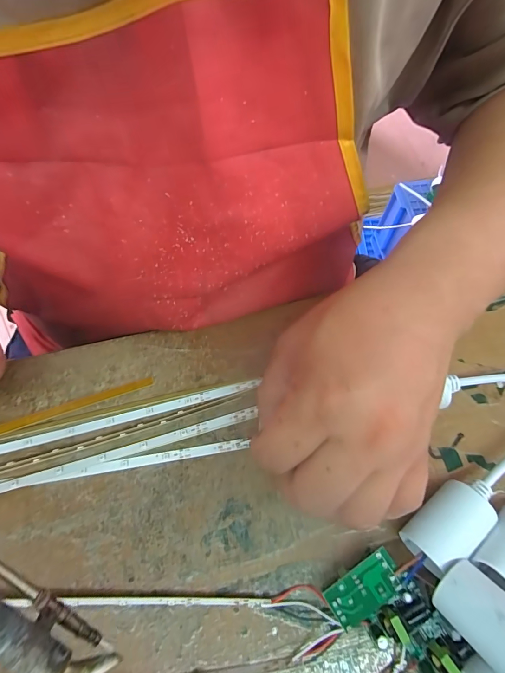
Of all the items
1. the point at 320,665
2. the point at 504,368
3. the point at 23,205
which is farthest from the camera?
the point at 504,368

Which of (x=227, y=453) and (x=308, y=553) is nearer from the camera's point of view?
(x=308, y=553)

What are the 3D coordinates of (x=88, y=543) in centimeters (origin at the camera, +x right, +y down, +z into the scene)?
(-9.3, 11.7, 20.1)

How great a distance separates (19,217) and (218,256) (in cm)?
11.6

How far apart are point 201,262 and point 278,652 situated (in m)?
0.207

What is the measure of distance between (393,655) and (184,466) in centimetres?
14.4

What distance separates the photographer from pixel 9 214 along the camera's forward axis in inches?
7.87

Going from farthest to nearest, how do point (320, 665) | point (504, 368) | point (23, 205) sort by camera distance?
point (504, 368) > point (23, 205) > point (320, 665)

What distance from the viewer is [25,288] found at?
0.832 ft

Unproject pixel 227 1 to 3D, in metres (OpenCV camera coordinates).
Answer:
(-0.009, -0.127, 0.135)

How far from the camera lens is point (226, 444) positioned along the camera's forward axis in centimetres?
22.3

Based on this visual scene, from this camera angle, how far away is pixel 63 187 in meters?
0.194

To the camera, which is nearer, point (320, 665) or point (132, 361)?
point (320, 665)

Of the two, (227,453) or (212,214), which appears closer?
(212,214)

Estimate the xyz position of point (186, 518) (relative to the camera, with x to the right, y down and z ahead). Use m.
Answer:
(-0.039, 0.106, 0.206)

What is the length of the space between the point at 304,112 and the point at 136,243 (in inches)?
4.21

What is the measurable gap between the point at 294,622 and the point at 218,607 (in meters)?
0.040

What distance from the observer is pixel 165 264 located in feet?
0.644

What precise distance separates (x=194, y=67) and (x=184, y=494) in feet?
0.705

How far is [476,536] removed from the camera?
0.178 m

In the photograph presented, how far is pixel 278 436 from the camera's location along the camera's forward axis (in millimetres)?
163

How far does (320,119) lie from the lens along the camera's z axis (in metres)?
0.178

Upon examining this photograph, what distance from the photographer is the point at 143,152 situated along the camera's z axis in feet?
0.549
